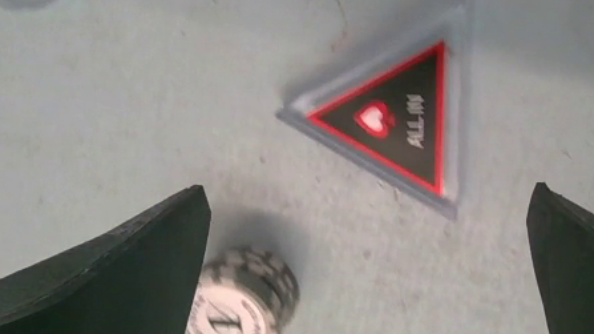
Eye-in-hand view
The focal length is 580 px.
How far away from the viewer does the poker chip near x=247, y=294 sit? It's about 8.0 inches away.
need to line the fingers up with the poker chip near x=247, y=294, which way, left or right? Left, as far as I can tell.
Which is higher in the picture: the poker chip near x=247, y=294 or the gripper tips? The gripper tips are higher in the picture.
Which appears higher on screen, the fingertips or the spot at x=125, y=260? In the photo, the fingertips appear higher than the spot at x=125, y=260.
